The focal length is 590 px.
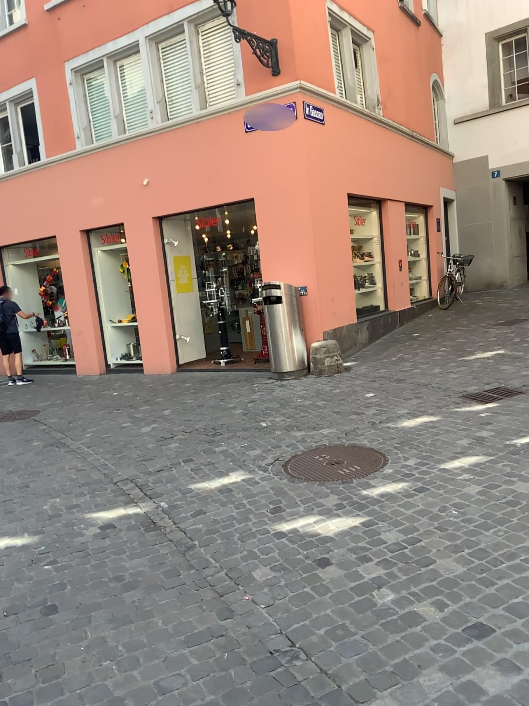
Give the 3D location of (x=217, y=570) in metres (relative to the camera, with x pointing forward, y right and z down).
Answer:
(2.86, -0.23, 1.07)

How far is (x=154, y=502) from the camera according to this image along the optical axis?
3898mm

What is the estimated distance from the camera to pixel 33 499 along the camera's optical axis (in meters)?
4.18

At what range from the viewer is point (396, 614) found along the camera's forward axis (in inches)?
91.1

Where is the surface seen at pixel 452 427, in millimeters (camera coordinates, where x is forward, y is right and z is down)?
(4574, 1452, 596)

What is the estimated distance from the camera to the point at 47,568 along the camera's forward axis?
3.05m

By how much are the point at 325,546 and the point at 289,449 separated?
5.72 ft

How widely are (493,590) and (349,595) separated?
0.58m

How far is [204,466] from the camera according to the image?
4.55 meters

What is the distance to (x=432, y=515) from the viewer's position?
312 cm

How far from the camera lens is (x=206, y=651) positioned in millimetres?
2232

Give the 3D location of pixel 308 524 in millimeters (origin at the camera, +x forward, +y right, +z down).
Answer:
(3277, 240, 965)

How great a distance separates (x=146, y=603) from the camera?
261 centimetres

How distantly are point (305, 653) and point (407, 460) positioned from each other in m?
2.07

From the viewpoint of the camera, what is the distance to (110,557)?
312cm

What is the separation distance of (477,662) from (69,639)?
1566mm
